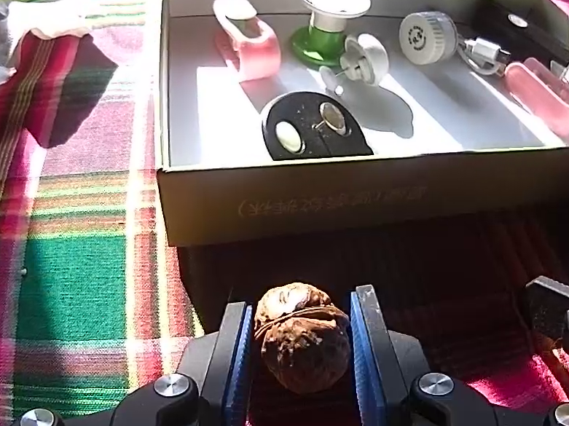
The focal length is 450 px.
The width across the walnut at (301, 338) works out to 2.2 cm.
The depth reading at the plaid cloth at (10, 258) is 12.7 cm.
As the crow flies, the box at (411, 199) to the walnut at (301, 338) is 6.5 cm.
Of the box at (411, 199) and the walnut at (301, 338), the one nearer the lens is the walnut.
